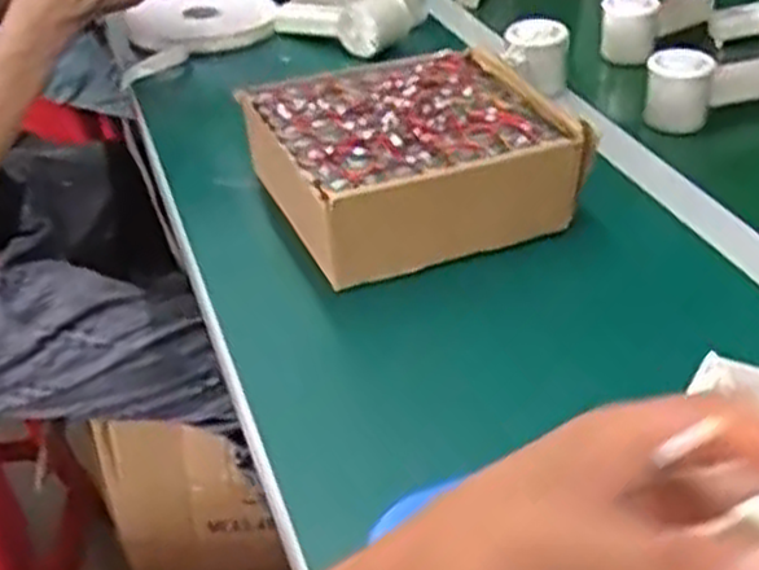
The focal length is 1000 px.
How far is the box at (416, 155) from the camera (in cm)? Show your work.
Endpoints: (274, 202), (590, 126)
Actual size ≈ 24.5 cm
Size in pixels = √((590 - 274)² + (202 - 126)²) = 325 px
Distance from the camera = focal length · actual size / size in pixels = 1000 · 24.5 / 325 = 75.4 cm
